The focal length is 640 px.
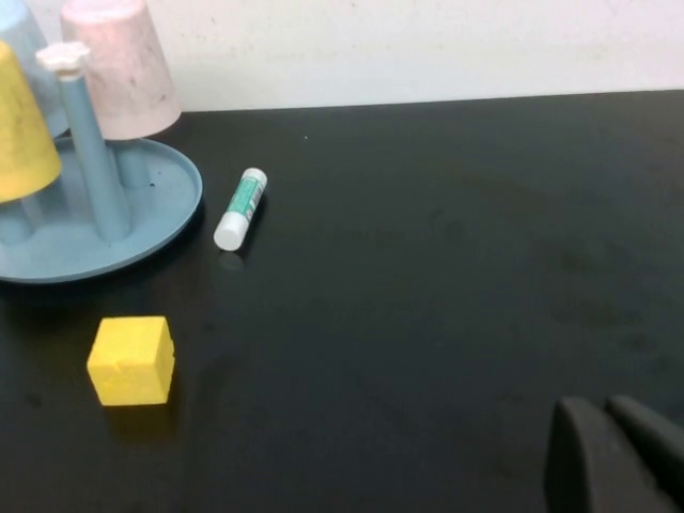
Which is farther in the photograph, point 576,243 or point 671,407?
point 576,243

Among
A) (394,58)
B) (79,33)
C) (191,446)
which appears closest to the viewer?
(191,446)

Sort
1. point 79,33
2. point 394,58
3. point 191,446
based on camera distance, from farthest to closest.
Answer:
point 394,58, point 79,33, point 191,446

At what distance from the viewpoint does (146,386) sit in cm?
33.4

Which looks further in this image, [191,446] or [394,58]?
[394,58]

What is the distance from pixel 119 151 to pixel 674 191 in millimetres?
425

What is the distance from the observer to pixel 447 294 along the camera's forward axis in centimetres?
41.4

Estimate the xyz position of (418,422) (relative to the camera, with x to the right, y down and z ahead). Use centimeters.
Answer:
(4.4, 8.3, 33.9)

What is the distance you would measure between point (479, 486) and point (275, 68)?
0.451 meters

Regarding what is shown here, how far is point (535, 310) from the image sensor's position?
0.404 m

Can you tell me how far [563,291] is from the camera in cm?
41.7

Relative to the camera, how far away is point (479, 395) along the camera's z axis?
353 millimetres

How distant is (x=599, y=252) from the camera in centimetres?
44.7

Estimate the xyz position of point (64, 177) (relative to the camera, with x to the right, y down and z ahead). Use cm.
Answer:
(-20.5, -6.7, 49.6)

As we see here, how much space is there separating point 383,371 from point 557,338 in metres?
0.109

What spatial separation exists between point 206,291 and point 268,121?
23.4 cm

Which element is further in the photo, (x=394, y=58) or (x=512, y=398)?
(x=394, y=58)

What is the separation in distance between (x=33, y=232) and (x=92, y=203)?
53 mm

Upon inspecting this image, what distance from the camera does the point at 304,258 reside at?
1.442 ft

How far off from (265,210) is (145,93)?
11.6 centimetres

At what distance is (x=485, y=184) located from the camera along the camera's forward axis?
0.512 m

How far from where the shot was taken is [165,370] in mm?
345

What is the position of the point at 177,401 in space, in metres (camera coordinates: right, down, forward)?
(-0.083, 0.073, 0.347)
